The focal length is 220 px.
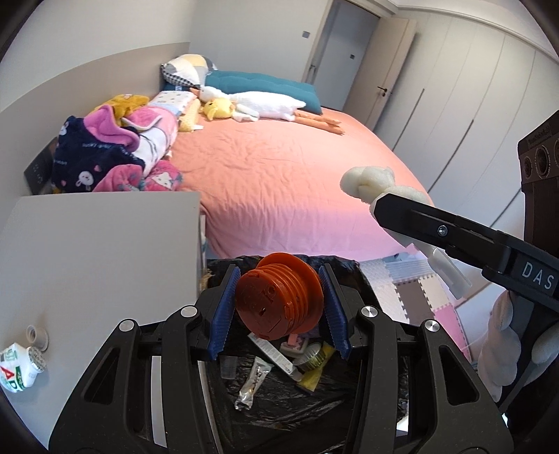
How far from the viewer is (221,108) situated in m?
1.171

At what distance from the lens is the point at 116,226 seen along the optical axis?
26.0cm

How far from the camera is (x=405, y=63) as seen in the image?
68.35 inches

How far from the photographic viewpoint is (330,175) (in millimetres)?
1062

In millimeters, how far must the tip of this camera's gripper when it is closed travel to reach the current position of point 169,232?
225

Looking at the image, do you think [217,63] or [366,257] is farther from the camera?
[217,63]

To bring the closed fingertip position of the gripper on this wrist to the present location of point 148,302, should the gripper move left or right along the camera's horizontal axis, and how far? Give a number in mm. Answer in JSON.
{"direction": "left", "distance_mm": 158}

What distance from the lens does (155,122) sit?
0.630 metres

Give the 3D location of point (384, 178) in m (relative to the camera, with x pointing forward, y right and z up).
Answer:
(0.120, 0.063, 0.027)

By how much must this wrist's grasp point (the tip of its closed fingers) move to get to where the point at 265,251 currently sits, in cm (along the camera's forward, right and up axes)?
(82.0, -7.2, -9.1)

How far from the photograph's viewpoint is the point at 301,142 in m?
1.228

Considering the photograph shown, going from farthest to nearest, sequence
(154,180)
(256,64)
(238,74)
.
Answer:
(256,64)
(238,74)
(154,180)

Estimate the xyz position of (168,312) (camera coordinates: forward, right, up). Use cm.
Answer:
(21.1, -13.0, -10.4)

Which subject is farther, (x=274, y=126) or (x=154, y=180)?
(x=274, y=126)

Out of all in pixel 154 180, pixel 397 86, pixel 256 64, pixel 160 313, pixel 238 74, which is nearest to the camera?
pixel 160 313

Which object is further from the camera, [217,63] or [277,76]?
[277,76]

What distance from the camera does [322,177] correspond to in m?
1.029

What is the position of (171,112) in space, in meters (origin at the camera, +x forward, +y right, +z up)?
(0.781, -0.492, 0.494)

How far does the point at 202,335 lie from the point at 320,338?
20.05 inches

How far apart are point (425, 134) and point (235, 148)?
76.21 inches

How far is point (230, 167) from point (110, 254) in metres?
0.723

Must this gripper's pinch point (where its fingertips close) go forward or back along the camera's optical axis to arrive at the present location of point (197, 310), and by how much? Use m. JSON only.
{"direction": "back", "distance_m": 0.055}

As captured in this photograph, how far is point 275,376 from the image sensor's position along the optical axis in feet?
1.356

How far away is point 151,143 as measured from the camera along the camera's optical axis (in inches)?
23.64

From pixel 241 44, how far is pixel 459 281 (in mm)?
2918

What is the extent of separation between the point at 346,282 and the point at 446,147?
6.427 feet

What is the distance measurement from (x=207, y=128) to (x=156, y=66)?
708 mm
